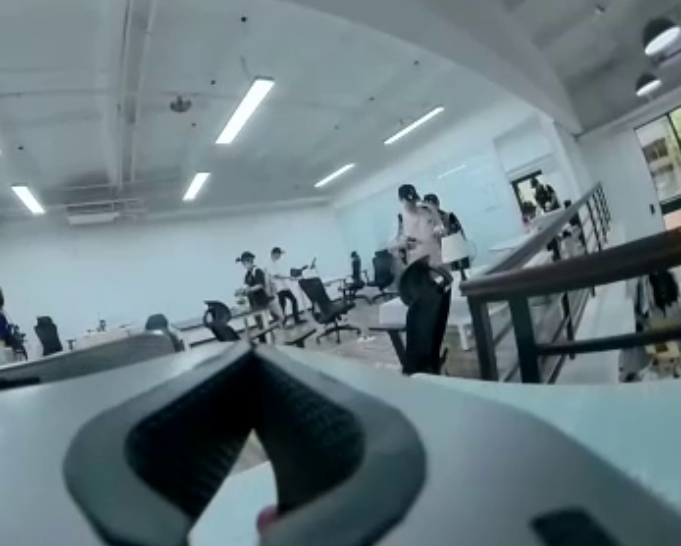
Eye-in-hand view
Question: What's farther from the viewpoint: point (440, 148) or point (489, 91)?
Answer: Point (440, 148) is farther.

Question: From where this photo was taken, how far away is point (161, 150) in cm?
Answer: The camera is 393 cm from point (161, 150).

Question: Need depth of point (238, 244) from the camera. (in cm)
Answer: 561 cm.

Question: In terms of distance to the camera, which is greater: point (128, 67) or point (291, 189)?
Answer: The farther one is point (291, 189).

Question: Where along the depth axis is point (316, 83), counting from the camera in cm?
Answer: Somewhere near 372 cm.

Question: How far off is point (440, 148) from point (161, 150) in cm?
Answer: Close to 506 cm.

